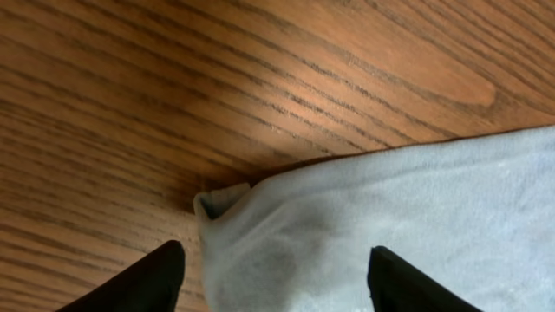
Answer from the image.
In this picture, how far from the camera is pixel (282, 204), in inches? approx. 4.6 inches
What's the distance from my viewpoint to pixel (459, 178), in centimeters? approx. 12.4 centimeters
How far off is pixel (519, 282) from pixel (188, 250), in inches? approx. 6.6 inches
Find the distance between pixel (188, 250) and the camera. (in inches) approx. 4.6 inches
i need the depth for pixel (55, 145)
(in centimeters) approx. 9.9 centimeters
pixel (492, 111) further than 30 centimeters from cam nope
